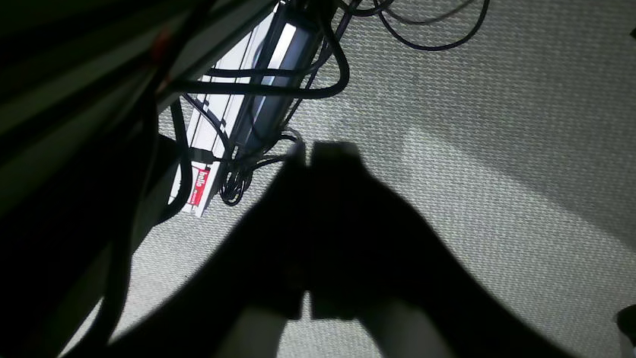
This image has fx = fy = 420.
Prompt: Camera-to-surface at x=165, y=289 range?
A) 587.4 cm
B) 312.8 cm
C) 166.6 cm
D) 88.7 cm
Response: D

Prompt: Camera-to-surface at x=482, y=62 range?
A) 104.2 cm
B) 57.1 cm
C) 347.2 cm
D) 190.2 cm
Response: B

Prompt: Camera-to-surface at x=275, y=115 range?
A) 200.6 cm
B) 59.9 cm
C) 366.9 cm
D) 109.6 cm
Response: B

